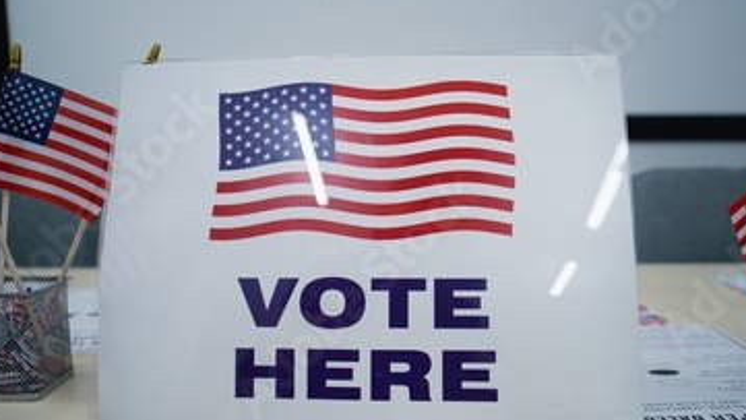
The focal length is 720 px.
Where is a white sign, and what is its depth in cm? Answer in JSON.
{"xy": [373, 247], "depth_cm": 58.3}
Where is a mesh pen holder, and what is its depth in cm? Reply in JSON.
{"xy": [13, 340], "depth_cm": 61.2}
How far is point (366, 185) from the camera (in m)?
0.601
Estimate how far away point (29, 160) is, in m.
0.679
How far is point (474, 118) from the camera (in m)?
0.615
